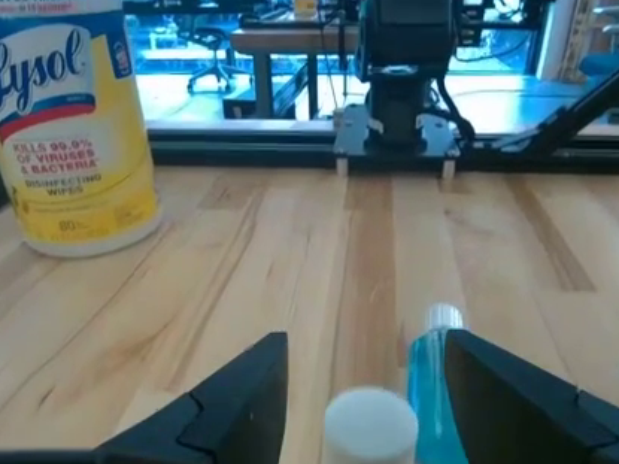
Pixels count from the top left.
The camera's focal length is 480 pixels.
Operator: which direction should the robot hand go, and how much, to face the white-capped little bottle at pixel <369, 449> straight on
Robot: 0.1 centimetres to the left and 2.0 centimetres down
